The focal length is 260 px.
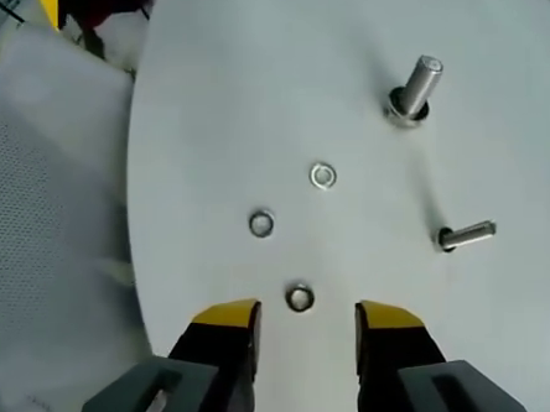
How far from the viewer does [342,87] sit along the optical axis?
20.1cm

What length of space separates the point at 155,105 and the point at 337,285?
0.219m

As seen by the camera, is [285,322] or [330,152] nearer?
[285,322]

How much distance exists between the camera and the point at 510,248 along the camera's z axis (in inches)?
5.83

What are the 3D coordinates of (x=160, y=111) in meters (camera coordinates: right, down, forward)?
(-0.107, -0.085, 0.216)

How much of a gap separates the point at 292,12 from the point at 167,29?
0.514 ft

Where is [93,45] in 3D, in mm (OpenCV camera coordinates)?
(-726, -602, 696)

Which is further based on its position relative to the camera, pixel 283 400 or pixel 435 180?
pixel 435 180

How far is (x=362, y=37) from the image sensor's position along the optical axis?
0.216m

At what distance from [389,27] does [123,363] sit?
41.0cm

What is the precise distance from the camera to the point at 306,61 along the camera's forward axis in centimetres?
21.3

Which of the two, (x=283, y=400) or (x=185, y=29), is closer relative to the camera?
(x=283, y=400)

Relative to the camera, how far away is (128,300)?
0.178 metres

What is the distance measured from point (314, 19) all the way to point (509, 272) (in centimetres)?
31.1

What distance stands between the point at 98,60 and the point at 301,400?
0.358 m

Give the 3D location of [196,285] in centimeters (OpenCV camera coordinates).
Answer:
(-5.5, 5.5, 17.2)

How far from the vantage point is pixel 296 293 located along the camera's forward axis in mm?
163

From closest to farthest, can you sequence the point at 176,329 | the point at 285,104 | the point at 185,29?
the point at 176,329 < the point at 285,104 < the point at 185,29

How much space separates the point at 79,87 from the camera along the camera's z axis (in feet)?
0.607

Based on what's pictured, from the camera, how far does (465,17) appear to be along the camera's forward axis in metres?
0.221

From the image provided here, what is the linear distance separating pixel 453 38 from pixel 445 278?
0.272 m

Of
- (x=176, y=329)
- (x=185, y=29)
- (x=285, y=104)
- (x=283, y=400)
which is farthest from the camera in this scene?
(x=185, y=29)

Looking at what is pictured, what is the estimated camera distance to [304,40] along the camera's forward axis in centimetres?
22.1
